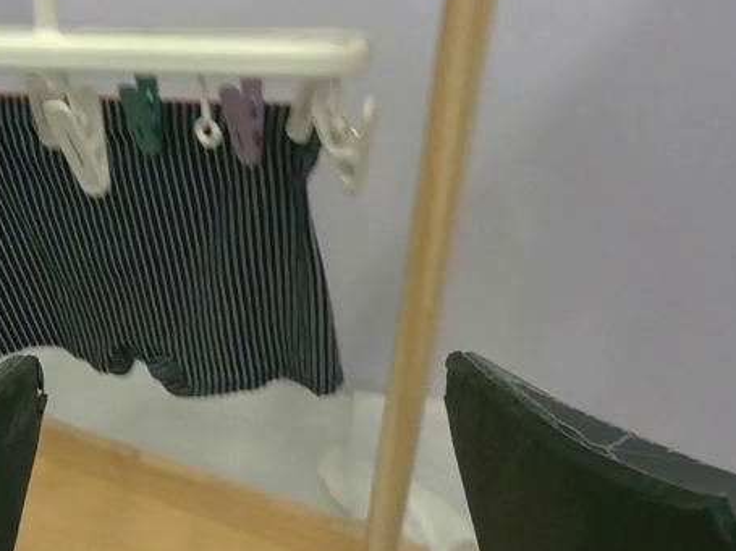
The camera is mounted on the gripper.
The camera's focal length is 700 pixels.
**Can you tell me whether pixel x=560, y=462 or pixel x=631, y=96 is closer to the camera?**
pixel x=560, y=462

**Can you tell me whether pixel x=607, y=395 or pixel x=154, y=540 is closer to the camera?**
pixel x=154, y=540

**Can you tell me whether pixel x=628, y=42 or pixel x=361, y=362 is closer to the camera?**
pixel x=628, y=42

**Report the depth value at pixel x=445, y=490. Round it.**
about 27 inches

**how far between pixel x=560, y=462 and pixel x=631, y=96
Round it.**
about 24 inches

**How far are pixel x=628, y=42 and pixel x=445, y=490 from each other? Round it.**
about 17 inches

